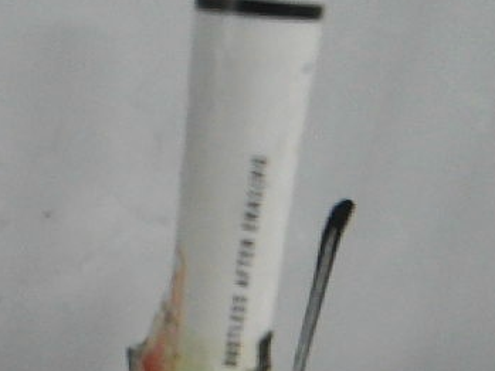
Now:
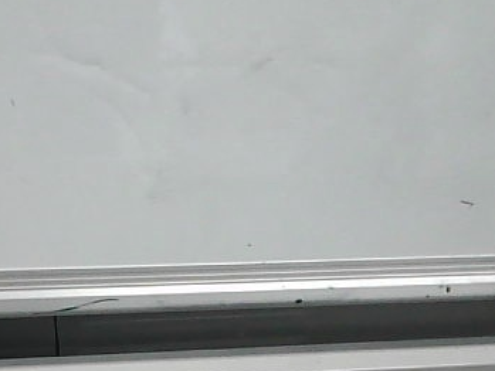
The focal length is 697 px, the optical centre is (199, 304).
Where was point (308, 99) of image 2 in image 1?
out of view
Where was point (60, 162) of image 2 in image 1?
out of view
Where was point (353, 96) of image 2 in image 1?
out of view
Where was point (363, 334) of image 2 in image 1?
out of view
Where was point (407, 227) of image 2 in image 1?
out of view
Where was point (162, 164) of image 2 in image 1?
out of view
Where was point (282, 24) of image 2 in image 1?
out of view
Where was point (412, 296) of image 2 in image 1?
out of view
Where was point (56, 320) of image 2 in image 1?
out of view
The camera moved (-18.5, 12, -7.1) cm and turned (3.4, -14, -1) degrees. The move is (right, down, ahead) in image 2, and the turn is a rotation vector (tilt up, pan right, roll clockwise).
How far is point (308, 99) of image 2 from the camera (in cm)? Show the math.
Match in image 1: out of view, so can't triangulate
Estimated depth ≈ 24.0 cm
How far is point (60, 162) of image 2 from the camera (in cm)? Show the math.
Match in image 1: out of view, so can't triangulate
Estimated depth ≈ 24.1 cm
